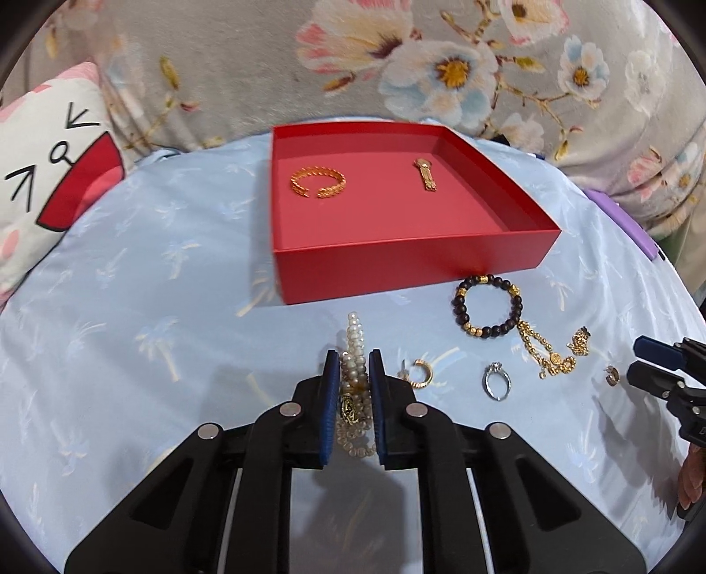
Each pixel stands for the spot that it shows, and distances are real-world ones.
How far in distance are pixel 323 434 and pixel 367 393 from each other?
49 millimetres

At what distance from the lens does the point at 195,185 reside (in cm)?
27.8

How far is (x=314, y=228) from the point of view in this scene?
232mm

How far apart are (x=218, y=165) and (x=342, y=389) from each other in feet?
1.102

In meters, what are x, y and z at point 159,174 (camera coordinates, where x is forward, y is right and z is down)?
(0.291, -0.278, -0.161)

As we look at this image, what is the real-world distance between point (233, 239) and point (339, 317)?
12.5 centimetres

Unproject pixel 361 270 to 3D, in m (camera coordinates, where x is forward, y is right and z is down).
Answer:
(0.167, 0.005, -0.010)

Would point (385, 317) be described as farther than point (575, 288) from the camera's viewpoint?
No

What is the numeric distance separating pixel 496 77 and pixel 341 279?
1.610 ft

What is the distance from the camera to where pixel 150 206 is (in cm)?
25.0

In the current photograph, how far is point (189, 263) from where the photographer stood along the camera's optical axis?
0.199 meters

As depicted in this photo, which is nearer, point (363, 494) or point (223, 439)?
point (223, 439)

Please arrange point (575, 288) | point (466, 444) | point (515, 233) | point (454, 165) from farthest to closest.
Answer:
point (454, 165) > point (575, 288) > point (515, 233) > point (466, 444)

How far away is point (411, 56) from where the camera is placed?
31.4 cm

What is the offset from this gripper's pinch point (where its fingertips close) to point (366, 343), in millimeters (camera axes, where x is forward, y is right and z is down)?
(31, 8, -1)

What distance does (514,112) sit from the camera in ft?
1.288

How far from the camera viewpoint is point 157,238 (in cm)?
21.9

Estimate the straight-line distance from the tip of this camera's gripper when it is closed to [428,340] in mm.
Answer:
59

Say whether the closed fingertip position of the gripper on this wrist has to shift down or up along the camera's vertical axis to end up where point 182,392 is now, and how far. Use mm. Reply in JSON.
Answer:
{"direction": "down", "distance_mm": 26}

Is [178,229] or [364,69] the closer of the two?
[178,229]

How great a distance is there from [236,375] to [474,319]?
161mm

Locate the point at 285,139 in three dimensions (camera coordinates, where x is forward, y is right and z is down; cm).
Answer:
(30.0, -8.6, -18.6)

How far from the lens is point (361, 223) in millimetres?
241

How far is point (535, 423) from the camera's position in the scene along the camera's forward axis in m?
0.124

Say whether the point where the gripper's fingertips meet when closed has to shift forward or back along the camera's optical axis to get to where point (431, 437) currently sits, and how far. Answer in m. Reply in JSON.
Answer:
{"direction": "back", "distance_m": 0.066}

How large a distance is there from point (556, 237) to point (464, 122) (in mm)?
364

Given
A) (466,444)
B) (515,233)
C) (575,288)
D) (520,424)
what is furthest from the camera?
(575,288)
